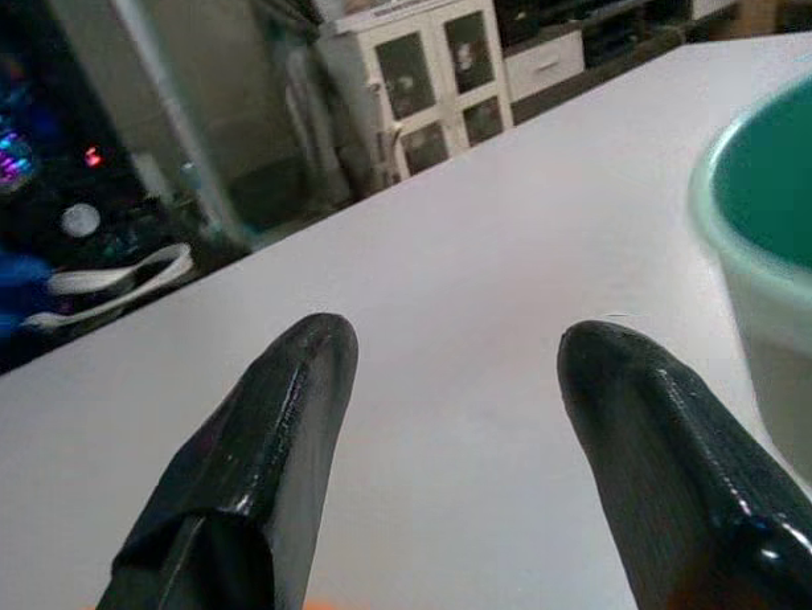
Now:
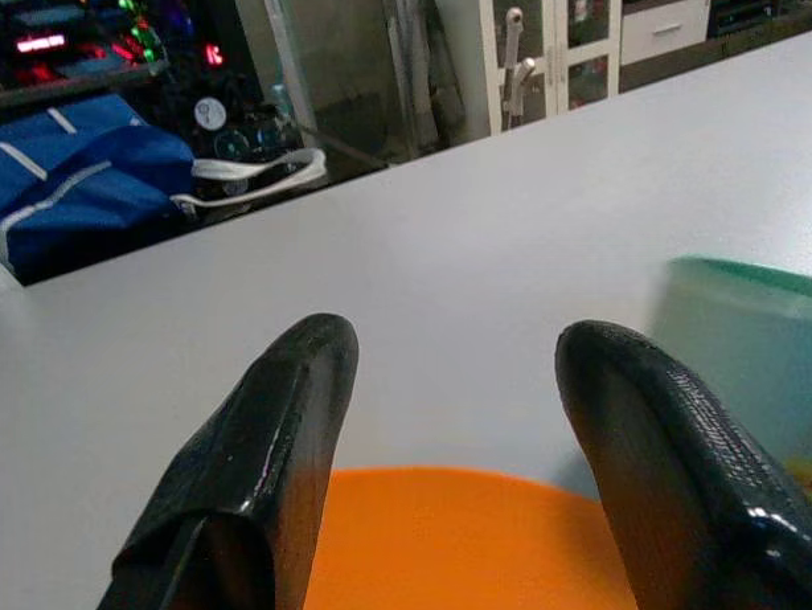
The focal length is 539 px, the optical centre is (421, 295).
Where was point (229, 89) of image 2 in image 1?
[99, 192]
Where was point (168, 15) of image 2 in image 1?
[37, 124]
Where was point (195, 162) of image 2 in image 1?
[51, 278]
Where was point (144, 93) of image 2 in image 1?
[12, 208]
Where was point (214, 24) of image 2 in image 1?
[84, 128]
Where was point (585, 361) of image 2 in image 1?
on the gripper
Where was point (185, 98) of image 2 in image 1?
[53, 208]
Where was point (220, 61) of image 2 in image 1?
[98, 161]
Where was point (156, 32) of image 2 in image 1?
[27, 141]
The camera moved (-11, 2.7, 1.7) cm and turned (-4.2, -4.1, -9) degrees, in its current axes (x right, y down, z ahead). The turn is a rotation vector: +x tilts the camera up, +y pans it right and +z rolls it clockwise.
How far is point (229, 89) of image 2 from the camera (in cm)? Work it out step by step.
Match in image 1: (99, 192)
Lens distortion: small
With the camera's turn undone = (99, 192) rotated by (4.2, 4.1, 9) degrees = (166, 110)
Disparity in x = 166 - 229 = -63 px
Pixels from centre = 166 - 421 = -255 px
Depth = (focal length * move right - pixels from centre * move ahead) / disparity = (539 * (-11) - (-255) * 1.7) / (-63) = (-5929 - (-433.5)) / (-63) = -5495.5 / (-63) = 87.2 cm
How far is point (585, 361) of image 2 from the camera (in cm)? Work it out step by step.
Match in image 1: it moves with the camera, so can't triangulate
Depth ≈ 9.2 cm
